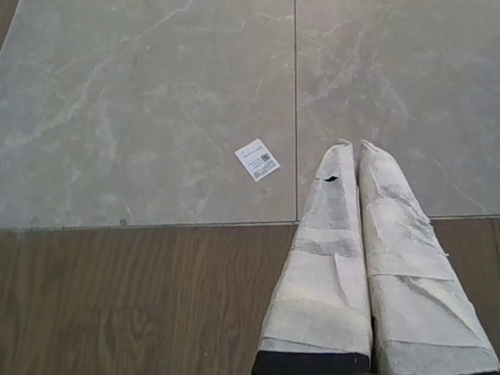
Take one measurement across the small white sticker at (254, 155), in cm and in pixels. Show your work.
Real size ≈ 7.1 cm
Edge pixels: (246, 144), (268, 174)
Apparent size = √((268 − 246)² + (174 − 144)²) = 37 px
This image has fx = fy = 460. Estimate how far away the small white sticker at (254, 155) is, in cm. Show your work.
Distance from the camera = focal length × real size ÷ apparent size = 460 × 7.1 ÷ 37 = 88.3 cm
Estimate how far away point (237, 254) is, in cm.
74.3
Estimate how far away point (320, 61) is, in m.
0.93
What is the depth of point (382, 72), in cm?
91.5
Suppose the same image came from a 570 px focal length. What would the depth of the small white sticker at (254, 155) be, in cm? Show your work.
Distance from the camera = focal length × real size ÷ apparent size = 570 × 7.1 ÷ 37 = 109.4 cm
